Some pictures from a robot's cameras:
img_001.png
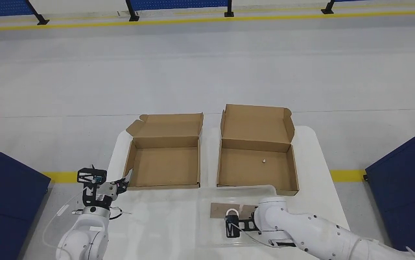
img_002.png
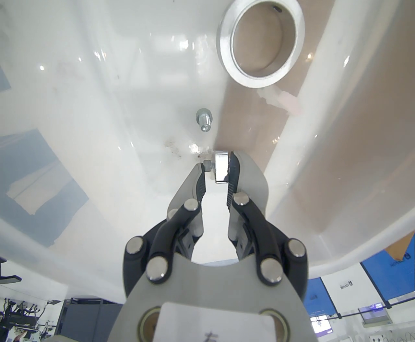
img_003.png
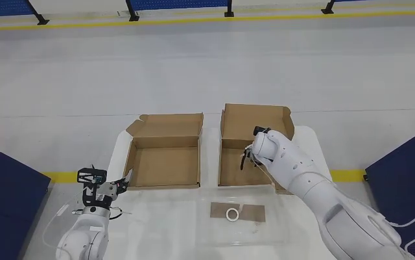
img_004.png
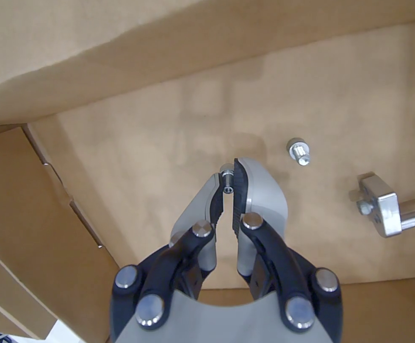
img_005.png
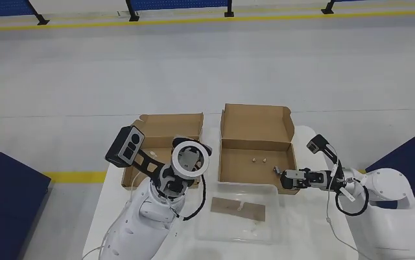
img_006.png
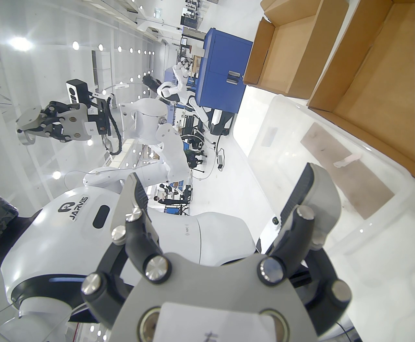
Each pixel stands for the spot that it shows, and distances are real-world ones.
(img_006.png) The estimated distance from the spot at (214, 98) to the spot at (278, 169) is 1154mm.
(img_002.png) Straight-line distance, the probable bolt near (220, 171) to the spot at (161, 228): 66mm.
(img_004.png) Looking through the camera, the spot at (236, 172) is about 119mm away.
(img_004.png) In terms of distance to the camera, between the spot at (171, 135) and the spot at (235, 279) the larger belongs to the spot at (235, 279).
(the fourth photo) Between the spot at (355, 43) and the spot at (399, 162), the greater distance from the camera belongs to the spot at (399, 162).
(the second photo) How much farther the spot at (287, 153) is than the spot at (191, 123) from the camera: 39mm.
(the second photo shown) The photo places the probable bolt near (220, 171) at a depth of 127mm.
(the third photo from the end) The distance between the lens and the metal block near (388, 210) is 111mm.
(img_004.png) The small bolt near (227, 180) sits 122mm from the camera.
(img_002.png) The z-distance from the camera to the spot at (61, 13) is 71mm.
